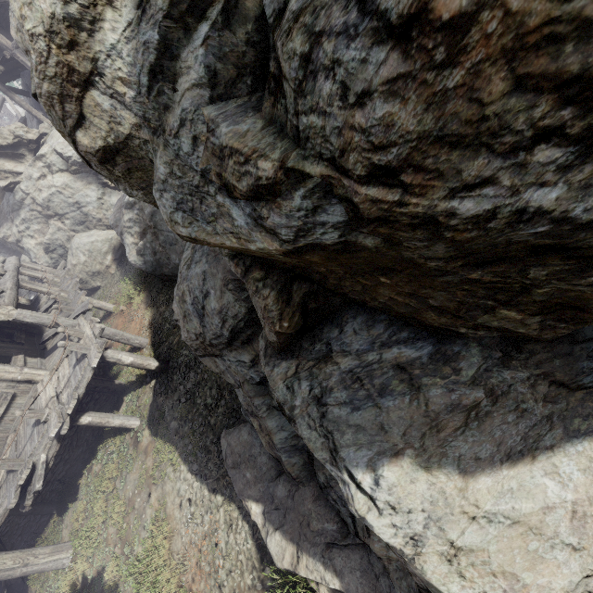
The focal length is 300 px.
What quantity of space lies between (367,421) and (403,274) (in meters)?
1.54

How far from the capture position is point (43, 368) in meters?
11.0

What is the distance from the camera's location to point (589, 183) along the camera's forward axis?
0.97 meters

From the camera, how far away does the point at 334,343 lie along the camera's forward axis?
3139mm

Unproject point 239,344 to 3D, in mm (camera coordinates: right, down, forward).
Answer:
(-1068, 895, 5559)

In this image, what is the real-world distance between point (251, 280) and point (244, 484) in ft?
17.2

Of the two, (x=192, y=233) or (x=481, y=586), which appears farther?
(x=481, y=586)

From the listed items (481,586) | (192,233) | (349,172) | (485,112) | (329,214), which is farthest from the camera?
(481,586)

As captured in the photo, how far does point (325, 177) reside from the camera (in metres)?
1.38

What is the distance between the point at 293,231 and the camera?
1.58m

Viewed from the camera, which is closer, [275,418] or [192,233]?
[192,233]

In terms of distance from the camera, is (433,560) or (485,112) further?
(433,560)

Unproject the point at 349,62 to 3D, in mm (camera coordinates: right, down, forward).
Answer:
(188, -825, 1045)

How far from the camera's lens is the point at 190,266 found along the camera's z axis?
6.31 m

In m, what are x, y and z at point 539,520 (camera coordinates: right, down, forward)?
(1.82, 1.67, 2.22)

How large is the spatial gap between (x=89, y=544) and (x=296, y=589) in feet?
29.5

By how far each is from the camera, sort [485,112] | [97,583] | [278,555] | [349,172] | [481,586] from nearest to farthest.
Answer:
[485,112]
[349,172]
[481,586]
[278,555]
[97,583]

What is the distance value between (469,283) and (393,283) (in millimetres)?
494

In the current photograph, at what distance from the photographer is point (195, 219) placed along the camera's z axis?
1.99 metres

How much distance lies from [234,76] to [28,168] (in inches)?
846

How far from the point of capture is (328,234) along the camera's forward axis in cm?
154

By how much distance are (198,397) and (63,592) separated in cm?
806

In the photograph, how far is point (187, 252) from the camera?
6664 mm
